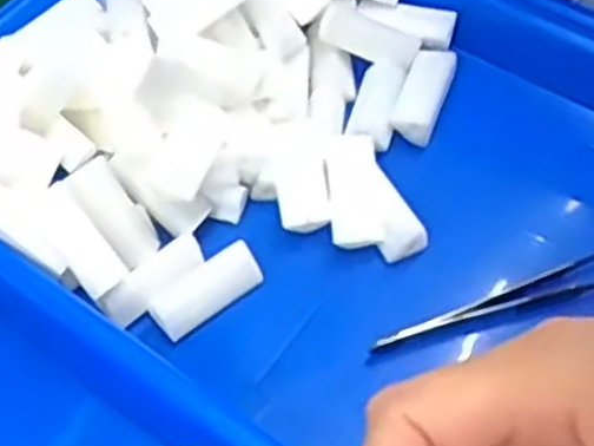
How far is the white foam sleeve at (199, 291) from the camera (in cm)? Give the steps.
Opposite edges: (158, 324), (254, 257)
Actual size ≈ 4.7 cm
Size in the image = sqrt((254 - 158)^2 + (324 - 257)^2) = 117 px
Focal length ≈ 910 px
Distance = focal length * actual size / size in the image = 910 * 4.7 / 117 = 36.6 cm
